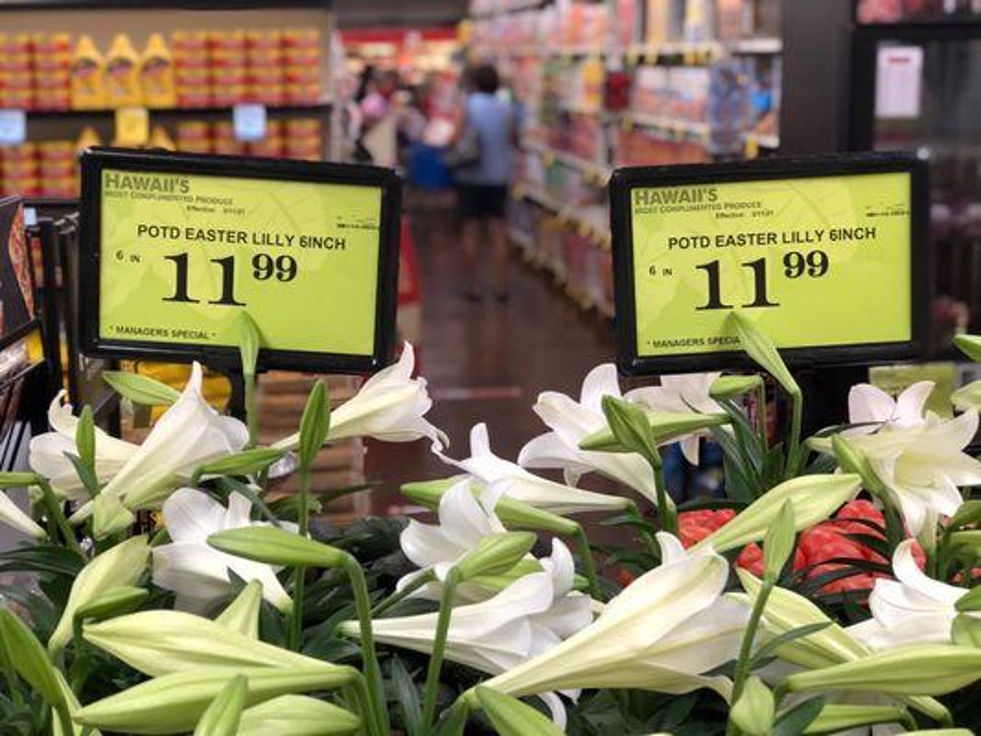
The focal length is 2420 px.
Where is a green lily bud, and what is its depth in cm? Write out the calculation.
Location: (186, 644)
Opposite edges: (85, 632), (334, 667)
Apparent size = √((334 − 85)² + (667 − 632)²) = 251 px
Physical size ≈ 11.7 cm
Depth = focal length × physical size / apparent size = 2420 × 11.7 / 251 = 112.8 cm
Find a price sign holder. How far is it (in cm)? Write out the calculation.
Location: (238, 258)
Opposite edges: (80, 243), (396, 273)
Apparent size = √((396 − 80)² + (273 − 243)²) = 317 px
Physical size ≈ 20.0 cm
Depth = focal length × physical size / apparent size = 2420 × 20.0 / 317 = 152.7 cm
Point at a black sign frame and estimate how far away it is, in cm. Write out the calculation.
Location: (264, 173)
Opposite edges: (80, 240), (396, 273)
Apparent size = √((396 − 80)² + (273 − 240)²) = 318 px
Physical size ≈ 20.0 cm
Depth = focal length × physical size / apparent size = 2420 × 20.0 / 318 = 152.2 cm
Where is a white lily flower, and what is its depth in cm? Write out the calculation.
Location: (648, 635)
Opposite edges: (494, 689), (740, 604)
Apparent size = √((740 − 494)² + (689 − 604)²) = 260 px
Physical size ≈ 12.3 cm
Depth = focal length × physical size / apparent size = 2420 × 12.3 / 260 = 114.5 cm
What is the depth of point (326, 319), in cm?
151.4
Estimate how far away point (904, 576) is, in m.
1.19
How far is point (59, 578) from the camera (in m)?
1.32
